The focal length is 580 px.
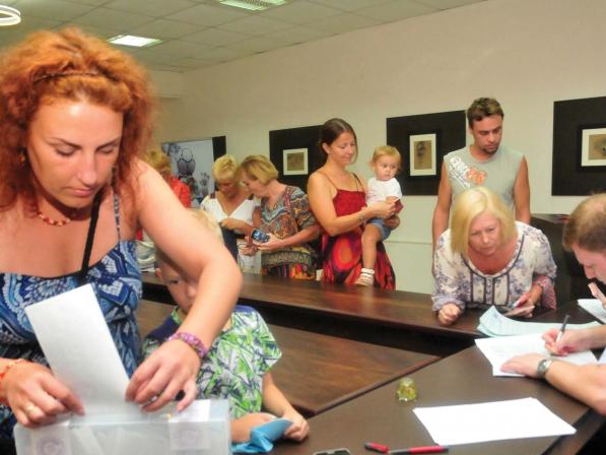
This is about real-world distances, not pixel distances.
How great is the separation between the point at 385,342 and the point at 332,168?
136cm

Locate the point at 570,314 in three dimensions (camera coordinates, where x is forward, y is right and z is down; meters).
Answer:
(2.31, 1.07, 0.35)

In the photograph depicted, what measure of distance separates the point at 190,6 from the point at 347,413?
15.2ft

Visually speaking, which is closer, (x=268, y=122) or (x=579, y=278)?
(x=579, y=278)

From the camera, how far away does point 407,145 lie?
587cm

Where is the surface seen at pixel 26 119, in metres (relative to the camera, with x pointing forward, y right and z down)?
(0.83, -0.40, -0.16)

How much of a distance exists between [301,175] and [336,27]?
1795 mm

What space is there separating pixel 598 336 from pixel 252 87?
6194mm

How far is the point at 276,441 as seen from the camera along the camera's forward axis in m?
1.24

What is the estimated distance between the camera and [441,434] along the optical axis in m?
1.27

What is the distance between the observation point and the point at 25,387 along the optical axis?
2.40ft

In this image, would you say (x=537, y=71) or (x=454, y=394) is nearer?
(x=454, y=394)

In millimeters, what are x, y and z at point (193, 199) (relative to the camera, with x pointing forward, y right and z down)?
(8201, -1568, -399)

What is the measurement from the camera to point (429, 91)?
223 inches

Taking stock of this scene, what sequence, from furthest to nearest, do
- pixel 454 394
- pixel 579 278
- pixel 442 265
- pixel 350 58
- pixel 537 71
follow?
1. pixel 350 58
2. pixel 537 71
3. pixel 579 278
4. pixel 442 265
5. pixel 454 394

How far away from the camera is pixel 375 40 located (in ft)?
19.8

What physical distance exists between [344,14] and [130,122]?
506cm

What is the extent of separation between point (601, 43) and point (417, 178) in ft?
6.53

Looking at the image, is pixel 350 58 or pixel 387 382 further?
pixel 350 58

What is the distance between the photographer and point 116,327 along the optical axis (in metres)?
1.00

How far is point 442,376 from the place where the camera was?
1681 millimetres

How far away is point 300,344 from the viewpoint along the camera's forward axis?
2.25 metres

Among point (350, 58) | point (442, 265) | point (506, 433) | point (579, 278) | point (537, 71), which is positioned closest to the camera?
point (506, 433)
